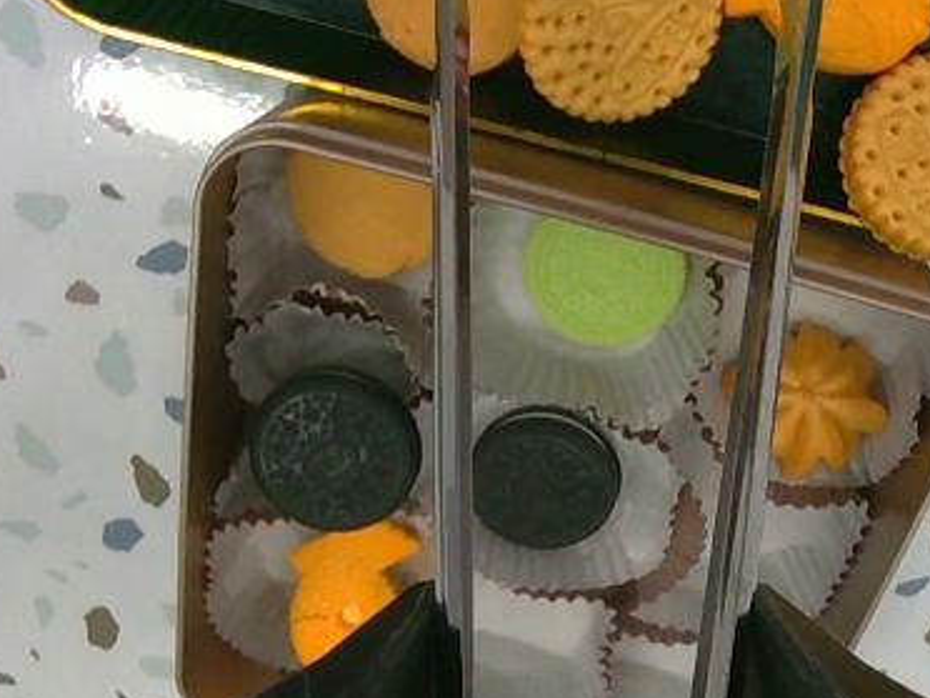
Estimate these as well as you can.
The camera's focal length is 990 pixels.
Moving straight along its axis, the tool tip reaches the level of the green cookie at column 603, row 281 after 12.9 cm.
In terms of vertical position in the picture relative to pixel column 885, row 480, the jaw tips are further down.
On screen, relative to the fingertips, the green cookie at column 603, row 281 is higher.
